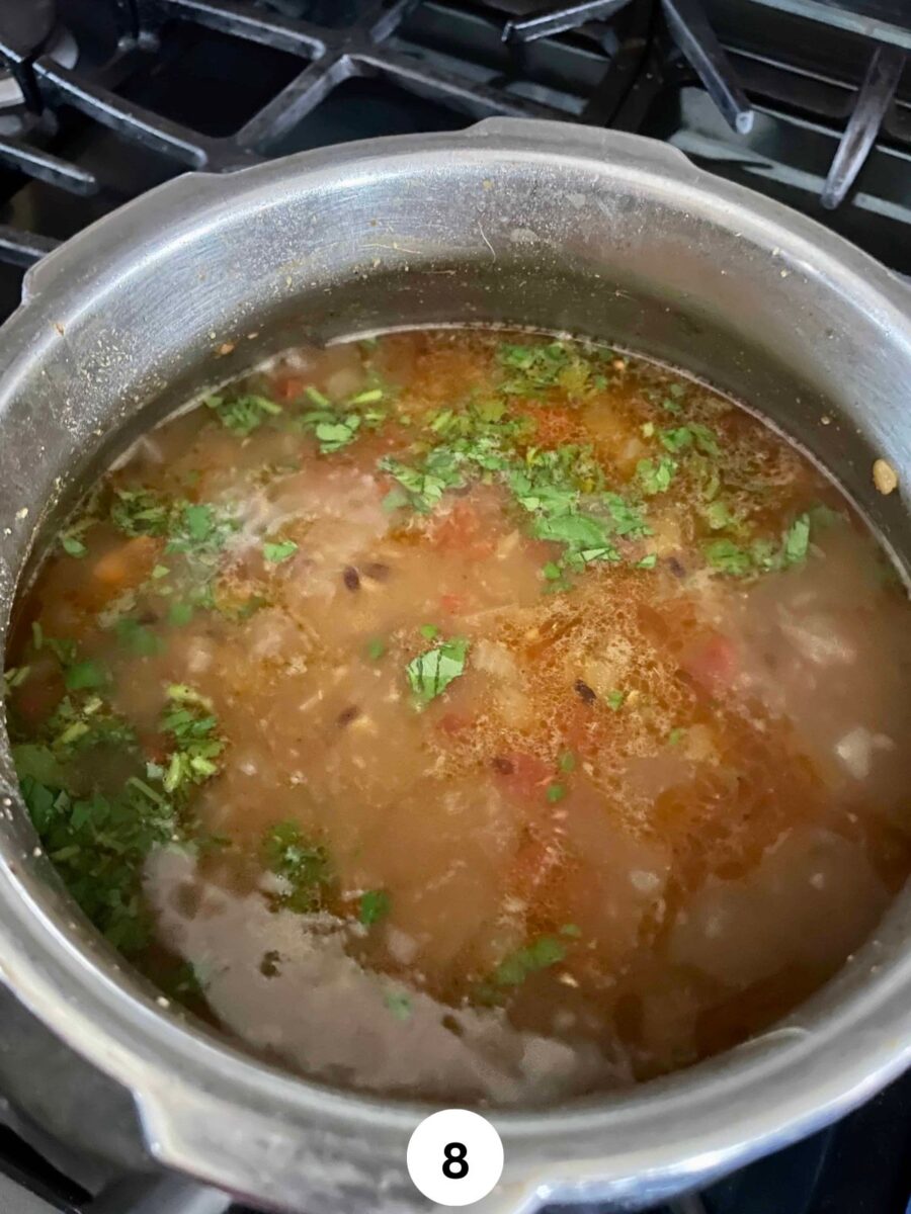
From the image, estimate how long the cilantro leaf seen at (298, 867) really is. -> 2.1 centimetres.
Along the viewing direction, how far away is the cilantro leaf seen at (298, 867)? -> Somewhere near 38.0 centimetres.
